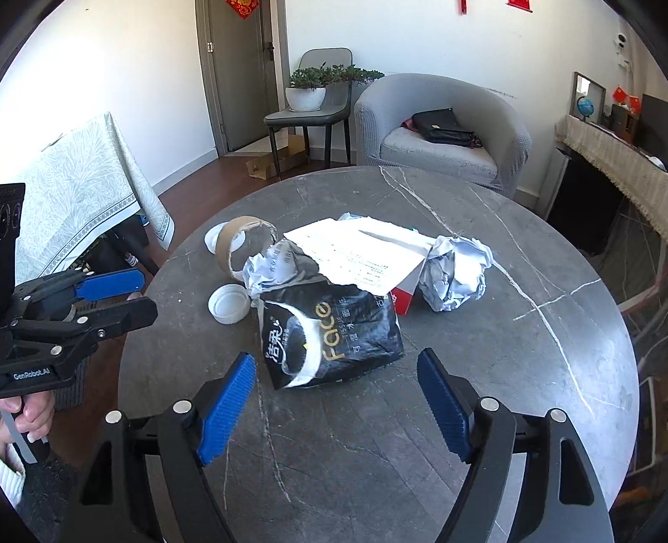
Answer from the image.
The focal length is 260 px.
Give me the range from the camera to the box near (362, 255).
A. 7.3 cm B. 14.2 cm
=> B
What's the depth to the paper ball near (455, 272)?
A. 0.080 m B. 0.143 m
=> B
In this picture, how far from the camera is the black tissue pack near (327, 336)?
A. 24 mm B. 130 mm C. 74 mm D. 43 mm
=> B
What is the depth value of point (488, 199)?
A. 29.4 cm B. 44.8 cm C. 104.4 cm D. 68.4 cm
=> A
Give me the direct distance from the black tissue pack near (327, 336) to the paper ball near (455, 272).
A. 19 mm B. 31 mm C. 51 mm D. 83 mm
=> D
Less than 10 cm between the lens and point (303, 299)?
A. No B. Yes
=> A
